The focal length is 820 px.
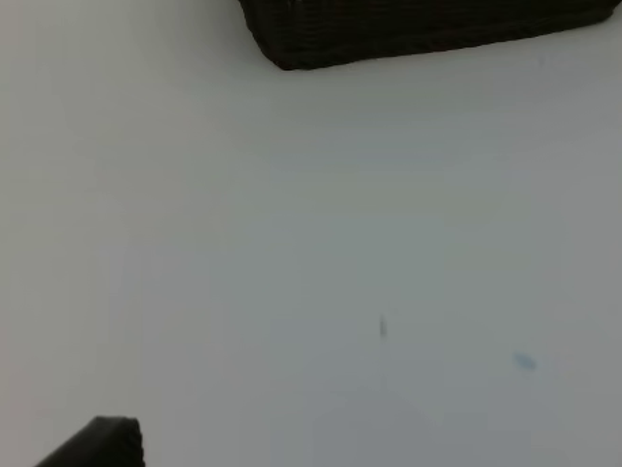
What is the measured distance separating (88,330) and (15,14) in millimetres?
294

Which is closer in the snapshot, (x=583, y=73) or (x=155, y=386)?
(x=155, y=386)

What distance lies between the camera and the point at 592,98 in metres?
0.54

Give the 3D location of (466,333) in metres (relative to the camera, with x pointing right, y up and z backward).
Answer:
(0.083, -0.053, -0.433)

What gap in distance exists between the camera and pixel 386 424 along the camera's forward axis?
40.3cm

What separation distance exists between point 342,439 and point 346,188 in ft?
0.54

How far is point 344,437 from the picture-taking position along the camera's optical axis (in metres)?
0.40

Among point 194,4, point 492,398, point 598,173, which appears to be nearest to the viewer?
point 492,398

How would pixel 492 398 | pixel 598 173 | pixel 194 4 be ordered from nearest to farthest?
pixel 492 398 < pixel 598 173 < pixel 194 4

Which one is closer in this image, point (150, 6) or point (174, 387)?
point (174, 387)

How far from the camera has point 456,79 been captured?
22.09 inches

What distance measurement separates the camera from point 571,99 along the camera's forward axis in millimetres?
543

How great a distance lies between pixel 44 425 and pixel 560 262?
0.934 ft

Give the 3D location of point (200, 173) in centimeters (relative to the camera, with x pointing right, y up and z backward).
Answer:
(-6.8, 3.7, -51.6)

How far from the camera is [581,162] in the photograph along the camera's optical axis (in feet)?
1.66

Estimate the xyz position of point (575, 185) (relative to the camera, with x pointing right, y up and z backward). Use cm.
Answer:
(16.1, 2.9, -49.5)

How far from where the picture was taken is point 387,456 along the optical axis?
39.2cm

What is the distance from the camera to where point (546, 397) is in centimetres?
40.7

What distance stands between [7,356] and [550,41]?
16.12 inches

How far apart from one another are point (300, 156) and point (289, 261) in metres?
0.08

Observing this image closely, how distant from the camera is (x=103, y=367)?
0.43 m

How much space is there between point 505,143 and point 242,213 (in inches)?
6.84

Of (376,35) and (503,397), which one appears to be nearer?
(503,397)
